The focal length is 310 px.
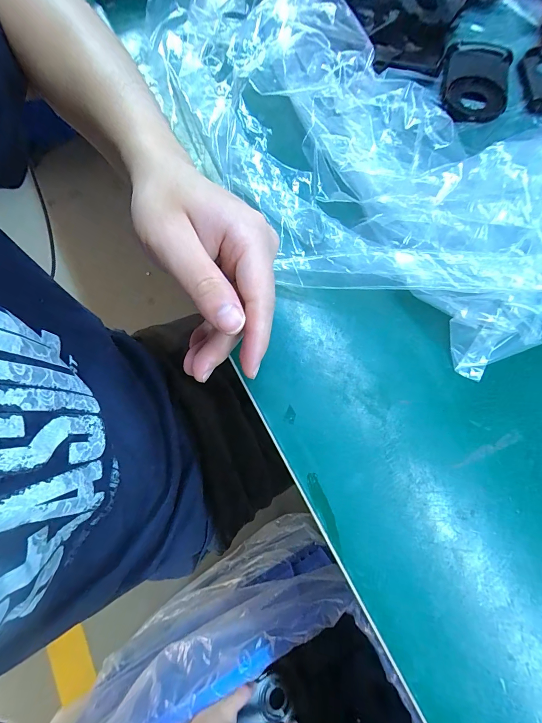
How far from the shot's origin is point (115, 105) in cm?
19.5

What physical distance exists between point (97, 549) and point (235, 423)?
0.220 m

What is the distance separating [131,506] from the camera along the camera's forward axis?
34.5cm

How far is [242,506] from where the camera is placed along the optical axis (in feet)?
1.563

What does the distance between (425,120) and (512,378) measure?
0.646 feet

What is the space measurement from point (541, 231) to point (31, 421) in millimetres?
364

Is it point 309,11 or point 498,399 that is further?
point 309,11

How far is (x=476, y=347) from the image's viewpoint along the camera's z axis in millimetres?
213

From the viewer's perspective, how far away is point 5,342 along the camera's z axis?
226 millimetres

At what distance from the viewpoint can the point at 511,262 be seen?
200 mm

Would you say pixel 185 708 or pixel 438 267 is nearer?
pixel 438 267

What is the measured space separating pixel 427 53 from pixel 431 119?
0.615ft

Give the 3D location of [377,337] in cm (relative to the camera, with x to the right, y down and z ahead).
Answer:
(7.5, -1.7, 22.2)

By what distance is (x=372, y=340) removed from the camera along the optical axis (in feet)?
0.731

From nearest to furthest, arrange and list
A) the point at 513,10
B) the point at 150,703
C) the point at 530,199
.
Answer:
the point at 530,199
the point at 513,10
the point at 150,703

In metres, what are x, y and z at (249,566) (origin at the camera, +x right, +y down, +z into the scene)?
(-0.051, 0.482, 0.738)

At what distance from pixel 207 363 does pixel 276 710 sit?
1.711 ft

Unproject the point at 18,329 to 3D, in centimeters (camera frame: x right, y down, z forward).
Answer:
(-19.6, -2.5, 24.4)

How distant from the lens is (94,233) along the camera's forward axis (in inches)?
46.53

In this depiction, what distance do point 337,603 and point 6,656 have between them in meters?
0.348

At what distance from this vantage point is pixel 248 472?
0.470m

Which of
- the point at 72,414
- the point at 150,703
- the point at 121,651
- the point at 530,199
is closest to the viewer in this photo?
the point at 530,199

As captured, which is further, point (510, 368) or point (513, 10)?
point (513, 10)
